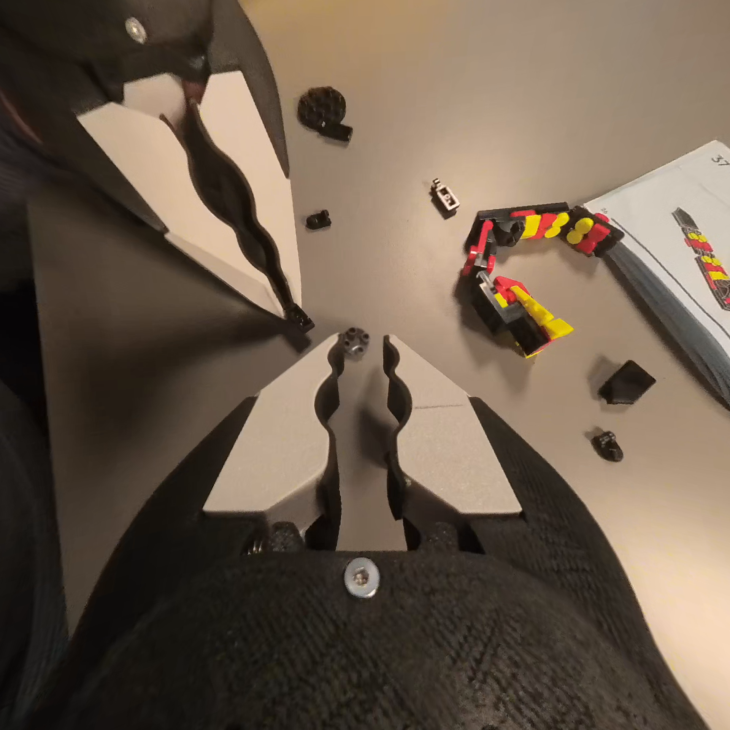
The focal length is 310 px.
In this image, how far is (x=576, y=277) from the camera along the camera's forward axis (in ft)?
0.57

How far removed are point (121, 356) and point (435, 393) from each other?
17.7 cm

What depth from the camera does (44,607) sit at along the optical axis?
18.3 cm

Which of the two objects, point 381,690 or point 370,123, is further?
point 370,123

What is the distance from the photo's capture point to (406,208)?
7.36 inches

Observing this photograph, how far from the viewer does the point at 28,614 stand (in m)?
0.17

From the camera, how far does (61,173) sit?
0.617ft

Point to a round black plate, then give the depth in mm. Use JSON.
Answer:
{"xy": [321, 107], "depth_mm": 200}

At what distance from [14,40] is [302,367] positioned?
13.2 cm

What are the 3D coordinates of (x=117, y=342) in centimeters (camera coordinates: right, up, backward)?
(-14.1, 1.3, -17.4)

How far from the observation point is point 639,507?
0.15m

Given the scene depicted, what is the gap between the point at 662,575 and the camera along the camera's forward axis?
0.14 metres

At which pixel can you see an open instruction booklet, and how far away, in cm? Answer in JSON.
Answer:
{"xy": [679, 253], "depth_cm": 16.2}

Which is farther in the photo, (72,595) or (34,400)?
(34,400)

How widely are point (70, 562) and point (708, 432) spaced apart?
1.057 feet

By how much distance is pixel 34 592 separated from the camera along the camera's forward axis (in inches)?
7.01

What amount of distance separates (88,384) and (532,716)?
22.0 centimetres

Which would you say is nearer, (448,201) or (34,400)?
(448,201)

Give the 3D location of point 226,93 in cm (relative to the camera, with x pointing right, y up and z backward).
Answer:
(-5.6, 11.0, -12.4)
